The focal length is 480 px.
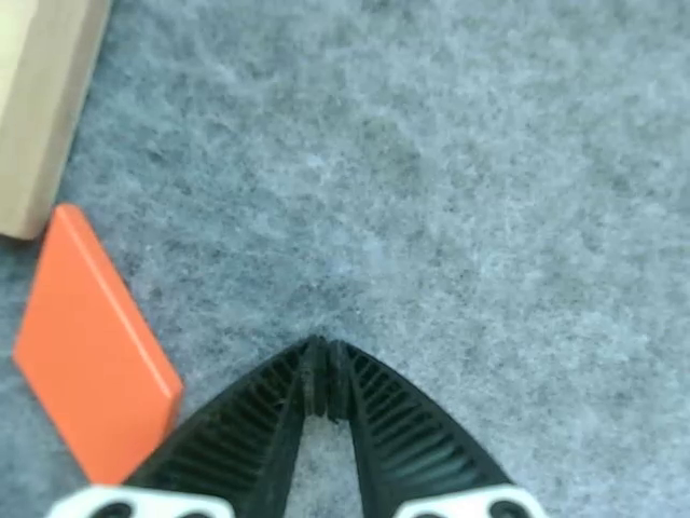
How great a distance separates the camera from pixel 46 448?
5.16 inches

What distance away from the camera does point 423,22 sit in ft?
0.431

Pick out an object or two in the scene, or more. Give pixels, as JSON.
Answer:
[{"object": "orange parallelogram", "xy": [92, 345]}, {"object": "grey carpet", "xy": [485, 162]}]

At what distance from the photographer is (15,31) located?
11.0cm

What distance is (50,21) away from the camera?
11.2cm
